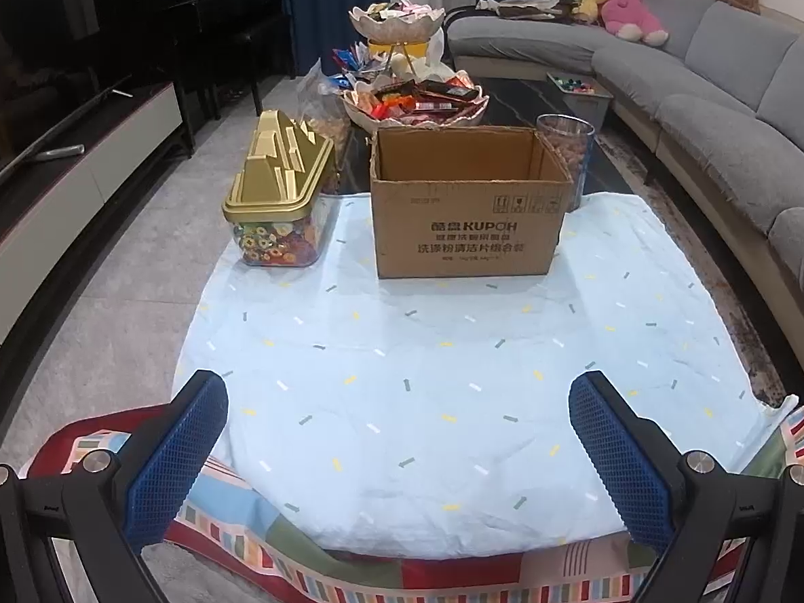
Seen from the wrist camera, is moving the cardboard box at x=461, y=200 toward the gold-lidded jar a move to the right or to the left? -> left
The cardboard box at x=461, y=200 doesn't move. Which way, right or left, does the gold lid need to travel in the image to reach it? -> right
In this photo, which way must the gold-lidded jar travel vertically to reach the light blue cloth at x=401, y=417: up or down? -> down
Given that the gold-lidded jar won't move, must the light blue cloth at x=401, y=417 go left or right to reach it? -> left
